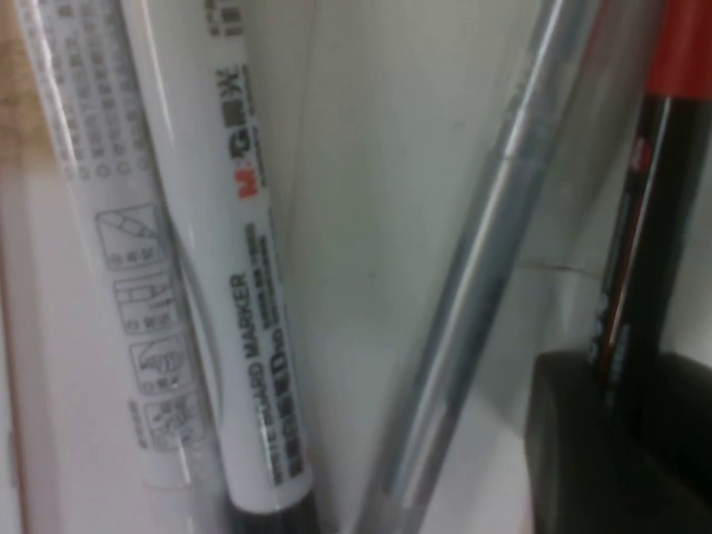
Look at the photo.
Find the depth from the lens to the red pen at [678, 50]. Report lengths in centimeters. 9.4 centimeters, roughly.
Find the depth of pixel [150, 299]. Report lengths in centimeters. 10.0 centimeters, roughly.
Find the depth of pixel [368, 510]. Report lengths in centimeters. 13.0 centimeters, roughly.
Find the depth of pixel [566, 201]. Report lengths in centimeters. 10.8 centimeters, roughly.
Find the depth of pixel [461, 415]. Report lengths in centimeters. 12.3 centimeters, roughly.
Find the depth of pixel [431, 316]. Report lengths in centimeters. 11.6 centimeters, roughly.
